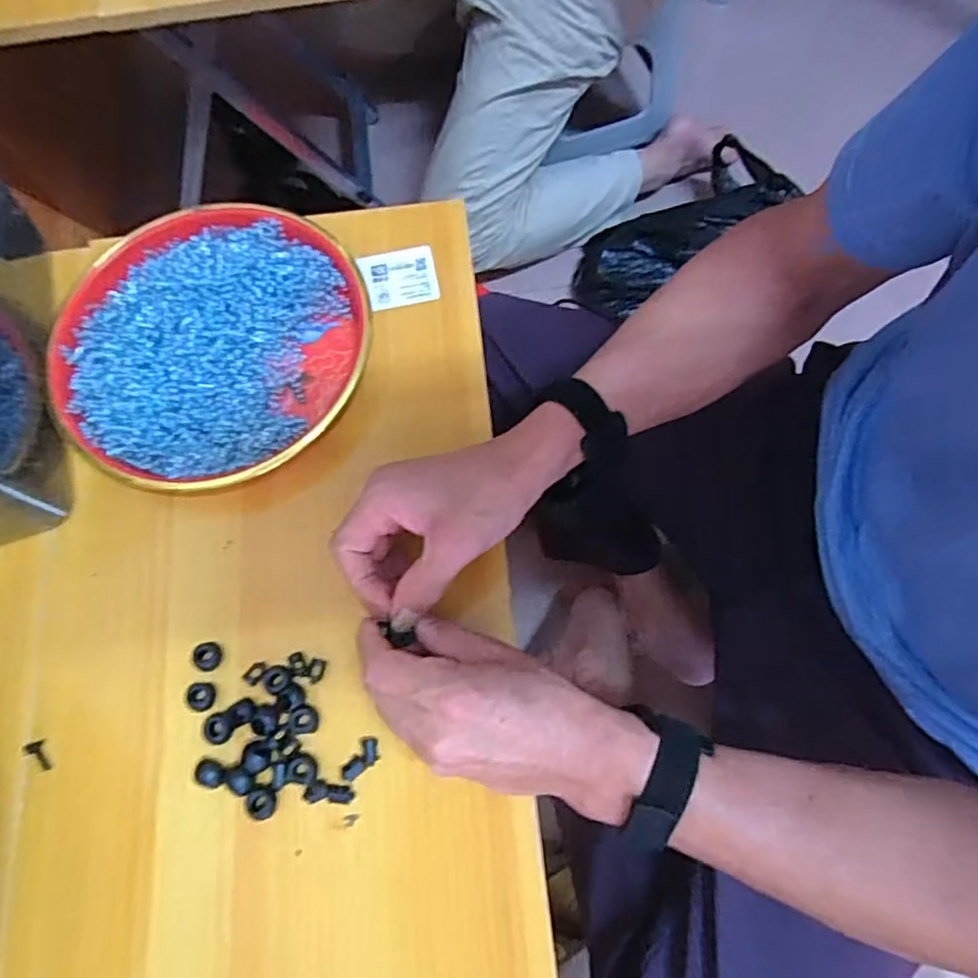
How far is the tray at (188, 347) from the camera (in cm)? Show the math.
Edge pixels: (47, 347), (366, 347)
Actual size: about 22.6 cm
Apparent size = 366 - 47 = 319 px
Focal length: about 640 px
Distance = focal length * actual size / apparent size = 640 * 22.6 / 319 = 45.3 cm
